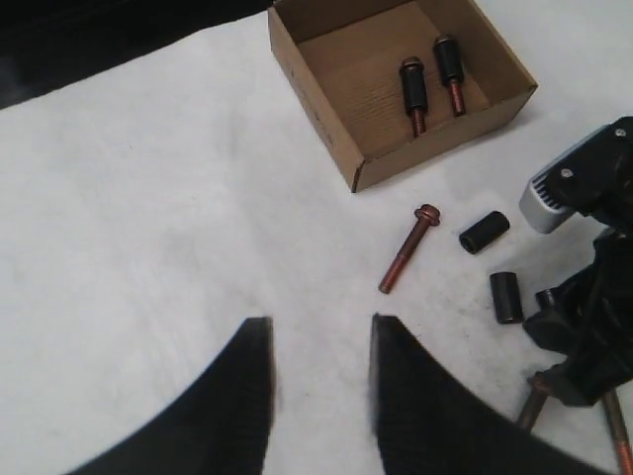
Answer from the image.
which nearer the surface at x=211, y=155 vs the surface at x=40, y=403:
The surface at x=40, y=403
straight-line distance the surface at x=544, y=48 to the surface at x=194, y=407:
44.1 cm
the surface at x=197, y=231 range from camera:
35.5 cm
nearer the camera, the surface at x=464, y=159 or the surface at x=194, y=407:
The surface at x=194, y=407
real distance the surface at x=40, y=403 to the surface at x=561, y=137:
41.9 cm
